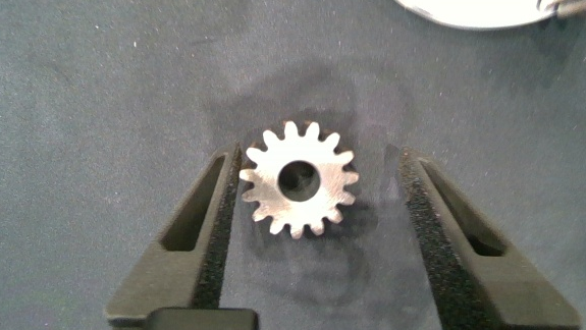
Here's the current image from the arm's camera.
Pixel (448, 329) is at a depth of eight centimetres.
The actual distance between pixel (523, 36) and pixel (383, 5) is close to six centimetres.
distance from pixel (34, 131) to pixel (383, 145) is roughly fourteen centimetres
